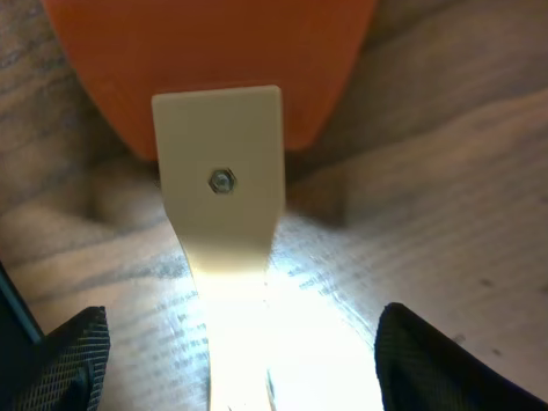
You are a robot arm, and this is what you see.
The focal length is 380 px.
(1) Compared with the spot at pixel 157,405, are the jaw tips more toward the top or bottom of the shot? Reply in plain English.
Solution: The jaw tips are closer to the top edge than the spot at pixel 157,405.
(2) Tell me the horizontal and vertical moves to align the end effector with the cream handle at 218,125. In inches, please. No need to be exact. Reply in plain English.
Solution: I'd say 0 inches to the left and 2 inches up.
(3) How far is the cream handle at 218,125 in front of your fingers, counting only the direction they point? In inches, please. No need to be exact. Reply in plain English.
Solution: Close to 1 inch.
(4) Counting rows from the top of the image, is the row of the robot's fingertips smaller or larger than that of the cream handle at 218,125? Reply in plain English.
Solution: The row number is larger for the robot's fingertips.
